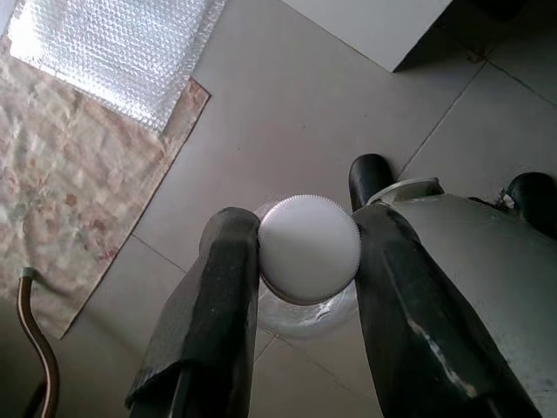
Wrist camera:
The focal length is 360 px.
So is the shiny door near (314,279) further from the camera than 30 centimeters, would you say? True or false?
This photo doesn't show any shiny door.
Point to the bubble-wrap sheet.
(114,52)
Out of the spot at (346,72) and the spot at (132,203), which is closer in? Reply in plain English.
The spot at (346,72) is nearer.
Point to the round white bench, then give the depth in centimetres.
I'd need a view that shows the round white bench, and this one doesn't.
